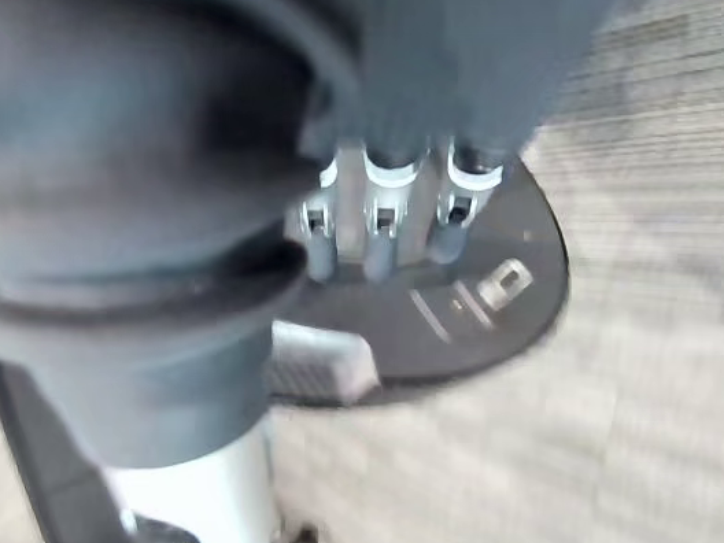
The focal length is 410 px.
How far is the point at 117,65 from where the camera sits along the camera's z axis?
44mm

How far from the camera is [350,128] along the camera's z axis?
0.064 metres

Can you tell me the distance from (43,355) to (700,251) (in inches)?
22.64

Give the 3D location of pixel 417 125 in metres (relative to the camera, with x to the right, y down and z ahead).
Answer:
(0.009, -0.022, 0.066)

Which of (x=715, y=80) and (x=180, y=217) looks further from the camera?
(x=715, y=80)

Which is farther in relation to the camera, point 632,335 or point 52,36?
point 632,335

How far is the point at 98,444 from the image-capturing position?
79 mm

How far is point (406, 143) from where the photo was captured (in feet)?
0.234

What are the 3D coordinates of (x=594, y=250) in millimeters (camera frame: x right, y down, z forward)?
(296, -26, 530)

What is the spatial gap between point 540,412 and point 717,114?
1.430 feet

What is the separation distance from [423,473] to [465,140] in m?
0.920

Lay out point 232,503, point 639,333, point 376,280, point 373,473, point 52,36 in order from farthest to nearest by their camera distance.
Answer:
point 373,473 > point 639,333 > point 376,280 > point 232,503 > point 52,36

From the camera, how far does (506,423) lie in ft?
2.225

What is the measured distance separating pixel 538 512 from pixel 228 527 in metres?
0.743

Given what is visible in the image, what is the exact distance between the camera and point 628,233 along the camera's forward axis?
500 millimetres

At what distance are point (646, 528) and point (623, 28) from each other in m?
0.638

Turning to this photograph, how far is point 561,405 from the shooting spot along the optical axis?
60.2 centimetres

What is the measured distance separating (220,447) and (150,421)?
0.61 inches

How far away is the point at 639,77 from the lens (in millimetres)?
465

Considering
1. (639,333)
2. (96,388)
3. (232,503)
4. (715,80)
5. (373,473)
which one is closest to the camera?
(96,388)

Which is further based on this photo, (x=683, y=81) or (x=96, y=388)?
(x=683, y=81)

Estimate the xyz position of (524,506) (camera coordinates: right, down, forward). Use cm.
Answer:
(28.4, 41.1, 68.8)

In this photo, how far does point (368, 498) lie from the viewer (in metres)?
1.031
